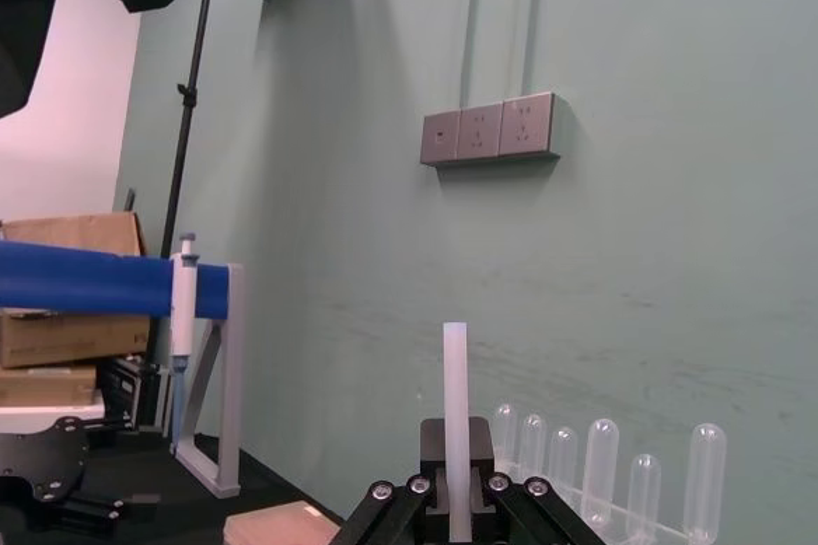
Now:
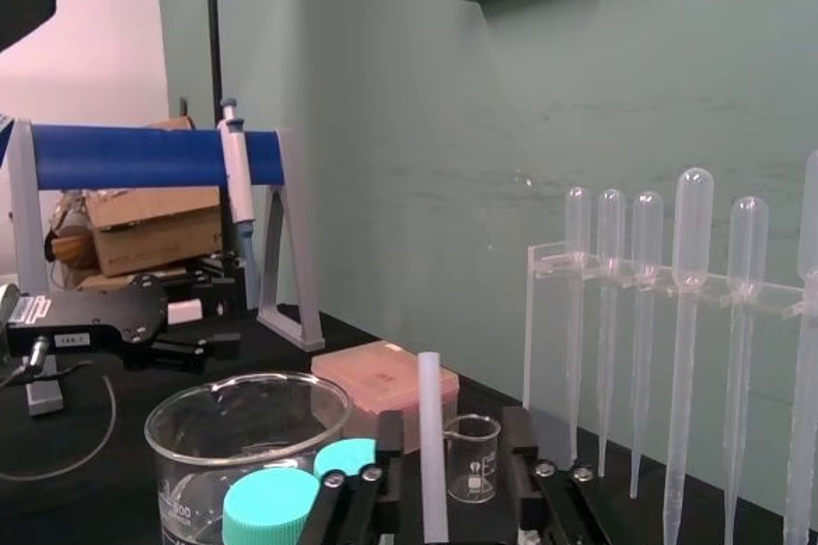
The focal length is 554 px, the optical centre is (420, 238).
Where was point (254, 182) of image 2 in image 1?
[197, 316]
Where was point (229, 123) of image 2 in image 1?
[183, 257]
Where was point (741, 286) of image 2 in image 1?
[637, 534]
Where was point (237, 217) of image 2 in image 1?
[174, 351]
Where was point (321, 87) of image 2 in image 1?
[276, 210]
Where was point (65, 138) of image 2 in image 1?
[14, 255]
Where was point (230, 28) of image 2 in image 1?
[195, 137]
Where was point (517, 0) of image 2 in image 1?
[470, 174]
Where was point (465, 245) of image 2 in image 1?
[395, 391]
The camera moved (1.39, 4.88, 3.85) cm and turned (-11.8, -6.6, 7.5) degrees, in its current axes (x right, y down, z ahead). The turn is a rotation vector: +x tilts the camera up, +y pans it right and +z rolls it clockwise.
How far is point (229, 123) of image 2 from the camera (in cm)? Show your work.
Match in image 1: (183, 257)
Lens distortion: small
Corrected for the turn = (183, 257) rotated by (11.8, 6.6, -7.5) degrees = (251, 170)
Shift in y = 170 - 123 = 47 px
Pixels from centre = 170 - 238 = -68 px
Depth = (focal length * move down - pixels from centre * move ahead) / shift = (554 * 4.88 - (-68) * 3.85) / 47 = (2703.52 - (-261.8)) / 47 = 2965.32 / 47 = 63.1 cm
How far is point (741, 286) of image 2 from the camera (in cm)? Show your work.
Match in image 1: (637, 534)
Lens distortion: small
Corrected for the turn = (637, 534) rotated by (11.8, 6.6, -7.5) degrees = (723, 379)
Shift in y = 379 - 286 = 93 px
Pixels from centre = 379 - 238 = 141 px
Depth = (focal length * move down - pixels from centre * move ahead) / shift = (554 * 4.88 - 141 * 3.85) / 93 = (2703.52 - 542.85) / 93 = 2160.67 / 93 = 23.2 cm
